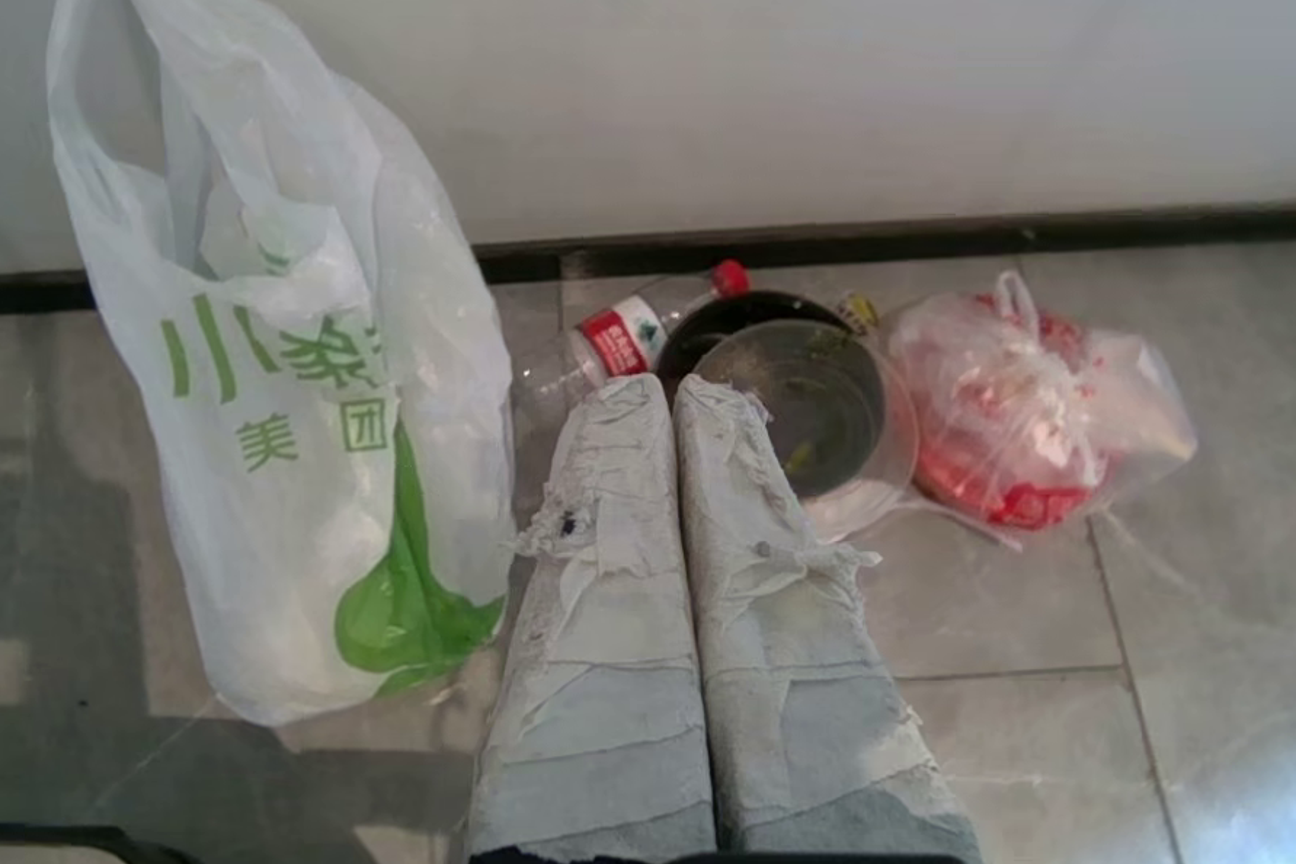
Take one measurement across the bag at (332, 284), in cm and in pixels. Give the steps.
Physical size: about 19.6 cm
Opposite edges: (117, 349), (466, 245)
Size in pixels = sqrt((466 - 117)^2 + (349 - 245)^2) = 364 px
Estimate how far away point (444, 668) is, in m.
0.649
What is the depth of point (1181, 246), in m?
0.830
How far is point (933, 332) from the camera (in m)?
0.697
